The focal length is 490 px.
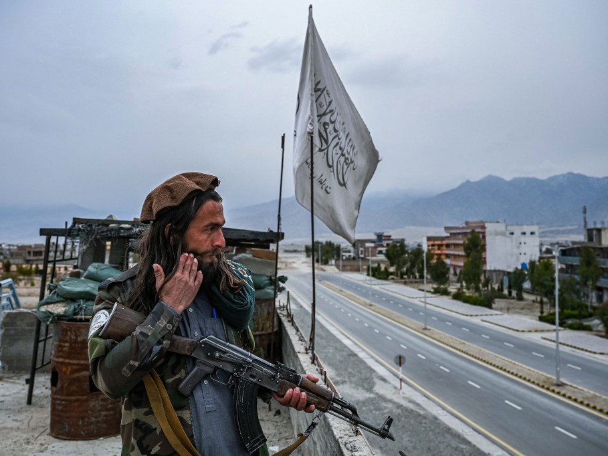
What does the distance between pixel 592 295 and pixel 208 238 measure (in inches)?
1963

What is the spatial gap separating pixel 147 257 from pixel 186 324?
0.36 meters

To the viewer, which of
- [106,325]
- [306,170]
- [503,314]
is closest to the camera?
[106,325]

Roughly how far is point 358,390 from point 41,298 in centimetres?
1490

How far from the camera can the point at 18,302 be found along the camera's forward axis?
1346cm

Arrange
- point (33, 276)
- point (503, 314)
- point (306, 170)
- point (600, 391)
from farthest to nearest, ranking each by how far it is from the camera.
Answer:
point (33, 276) > point (503, 314) > point (600, 391) > point (306, 170)

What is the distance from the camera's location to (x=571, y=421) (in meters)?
16.7

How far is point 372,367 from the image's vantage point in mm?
23351

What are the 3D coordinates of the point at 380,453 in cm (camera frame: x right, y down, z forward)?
(222, 658, 1421)

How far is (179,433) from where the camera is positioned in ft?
6.70

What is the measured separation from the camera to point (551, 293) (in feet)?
137

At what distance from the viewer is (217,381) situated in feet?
7.23

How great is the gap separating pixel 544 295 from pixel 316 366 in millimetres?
45086

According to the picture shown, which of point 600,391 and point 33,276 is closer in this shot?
point 600,391

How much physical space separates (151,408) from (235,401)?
0.36m

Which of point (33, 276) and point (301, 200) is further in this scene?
point (33, 276)

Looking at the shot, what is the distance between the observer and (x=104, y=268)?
23.3 ft

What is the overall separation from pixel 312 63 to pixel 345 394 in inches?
617

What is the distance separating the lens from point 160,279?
2.09 m

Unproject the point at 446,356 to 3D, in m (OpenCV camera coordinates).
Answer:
(7.56, 6.79, 25.84)

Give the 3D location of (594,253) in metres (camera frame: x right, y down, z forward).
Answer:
(26.61, 2.29, 44.59)

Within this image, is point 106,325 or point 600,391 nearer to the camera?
point 106,325

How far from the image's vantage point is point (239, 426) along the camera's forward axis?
2175 mm
